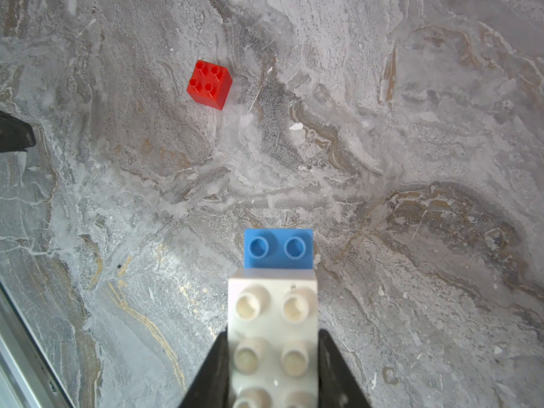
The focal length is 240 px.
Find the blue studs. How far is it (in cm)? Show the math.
Pixel: (278, 248)
Edges: (244, 249), (313, 249)
Size in pixels = 313 − 244 = 69 px
Real size ≈ 2.9 cm
Distance from the camera = focal length × real size ÷ size in pixels = 240 × 2.9 ÷ 69 = 10.1 cm
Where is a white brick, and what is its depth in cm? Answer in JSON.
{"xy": [272, 350], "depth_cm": 8.2}
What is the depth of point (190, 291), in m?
0.235
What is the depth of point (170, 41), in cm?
26.5
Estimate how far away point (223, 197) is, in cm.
24.0
